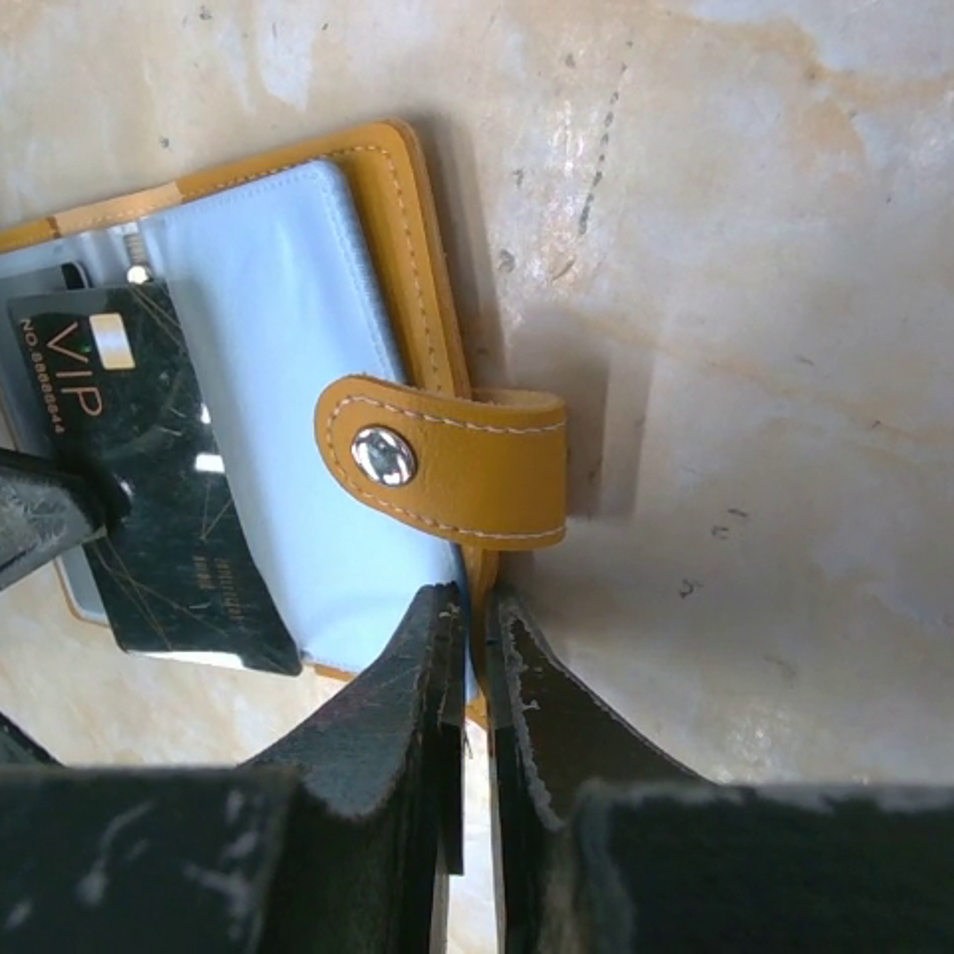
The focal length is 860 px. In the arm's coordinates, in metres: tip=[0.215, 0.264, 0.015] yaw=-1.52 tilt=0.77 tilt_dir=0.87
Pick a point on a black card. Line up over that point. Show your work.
Black card: pixel (179, 585)
Where the gripper would land: (491, 590)
Error right in the image: about -0.077 m
Error up in the image: about -0.017 m
Image right, in the arm's axes = (cos(yaw), sin(yaw)) = (cos(-1.52), sin(-1.52)) = (0.051, -0.999)
Image up, in the arm's axes = (-sin(yaw), cos(yaw)) = (0.999, 0.051)
Move = error right * image right + error up * image up = -0.077 * (0.051, -0.999) + (-0.017) * (0.999, 0.051) = (-0.021, 0.076) m
Goal = tip + move = (0.215, 0.264) + (-0.021, 0.076) = (0.194, 0.340) m
Distance to move = sqrt((-0.021)^2 + 0.076^2) = 0.079 m
Lined up before the move (within 0.02 m)? 0.079 >= 0.02, so no
